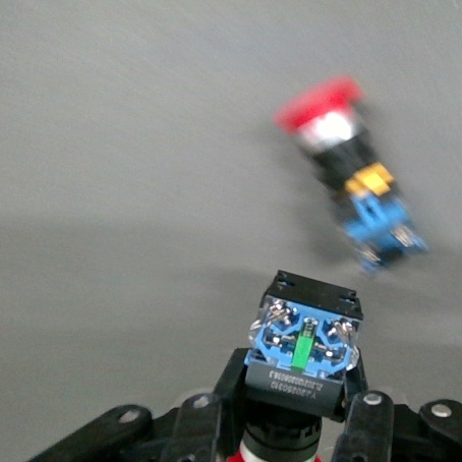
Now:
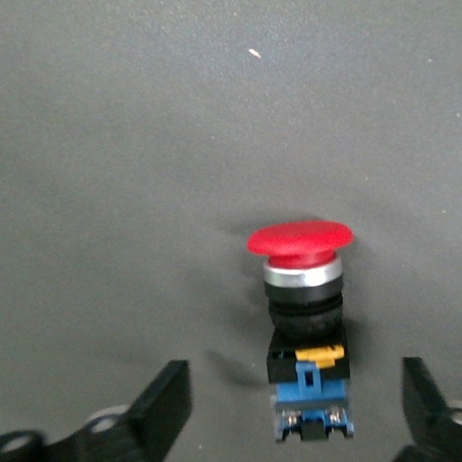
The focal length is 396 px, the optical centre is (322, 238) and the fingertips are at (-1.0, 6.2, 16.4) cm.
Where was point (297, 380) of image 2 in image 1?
[361, 215]
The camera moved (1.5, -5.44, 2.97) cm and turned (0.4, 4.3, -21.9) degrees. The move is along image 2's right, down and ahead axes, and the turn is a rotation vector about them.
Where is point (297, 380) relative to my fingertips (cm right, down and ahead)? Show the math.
Same point in image 1: (361, 215)
Lens distortion: small
Without the rotation = (361, 215) rotated by (-0.4, -4.3, 21.9) degrees = (337, 228)
Shift in y = 228 - 380 = -152 px
Pixels from centre = 228 - 238 = -10 px
Depth = (focal length · move down - pixels from centre · move ahead) / shift = (396 · (-5.44) - (-10) · 2.97) / (-152) = (-2154.24 - (-29.7)) / (-152) = -2124.54 / (-152) = 14.0 cm
Right of the camera = (x - centre x) · depth / focal length = (297 - 322) · 14.0 / 396 = -0.9 cm
Down from the camera = (y - centre y) · depth / focal length = (380 - 238) · 14.0 / 396 = 5.0 cm
From the fingertips = (right, down, depth) - fingertips = (-0.9, 5.0, 14.0) - (-1.0, 6.2, 16.4) = (0.1, -1.2, -2.4) cm
Between the fingers? maybe
